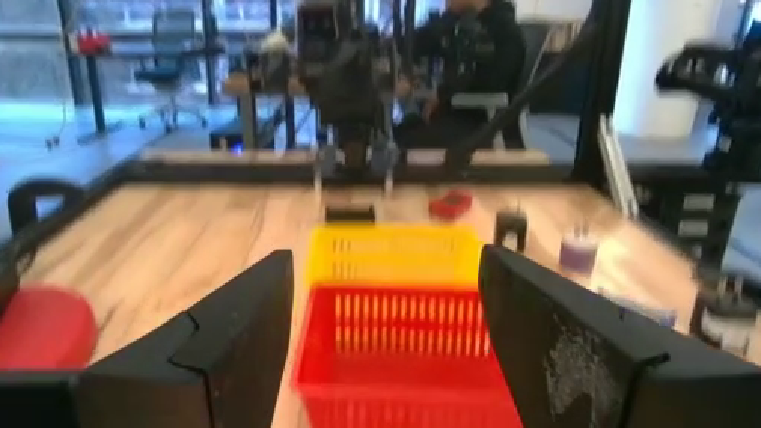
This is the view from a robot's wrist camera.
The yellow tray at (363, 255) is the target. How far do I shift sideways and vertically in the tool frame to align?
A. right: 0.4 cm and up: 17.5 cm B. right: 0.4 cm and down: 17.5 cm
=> B.
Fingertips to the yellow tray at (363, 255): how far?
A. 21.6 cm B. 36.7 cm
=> B.
